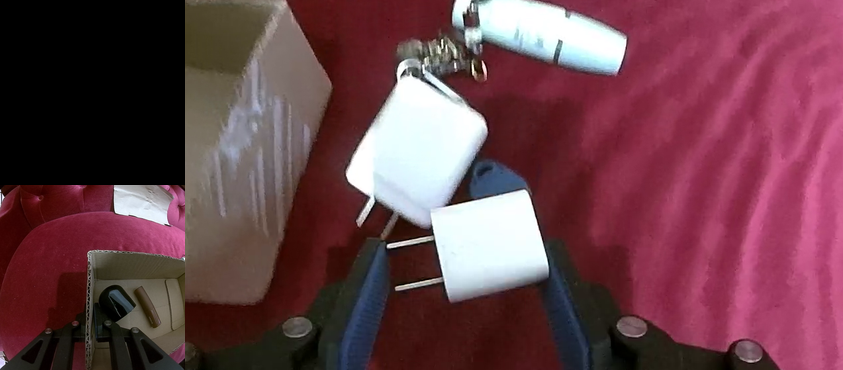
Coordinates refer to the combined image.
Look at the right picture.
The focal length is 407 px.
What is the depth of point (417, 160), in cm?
16.3
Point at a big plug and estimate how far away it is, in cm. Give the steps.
Position in the image: (416, 158)
Edge pixels: (366, 132), (460, 182)
Span in pixels = √((460 - 366)² + (182 - 132)²) = 106 px
Physical span ≈ 4.5 cm
Distance = focal length × physical span / span in pixels = 407 × 4.5 / 106 = 17.3 cm
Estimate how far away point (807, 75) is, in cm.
20.3
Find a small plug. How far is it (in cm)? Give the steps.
Position in the image: (490, 247)
Edge pixels: (438, 257), (540, 234)
Span in pixels = √((540 - 438)² + (257 - 234)²) = 105 px
Physical span ≈ 2.9 cm
Distance = focal length × physical span / span in pixels = 407 × 2.9 / 105 = 11.2 cm
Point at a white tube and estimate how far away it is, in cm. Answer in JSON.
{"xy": [539, 29], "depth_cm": 18.7}
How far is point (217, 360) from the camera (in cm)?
6.7
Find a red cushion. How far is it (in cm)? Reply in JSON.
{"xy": [705, 148], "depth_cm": 18.8}
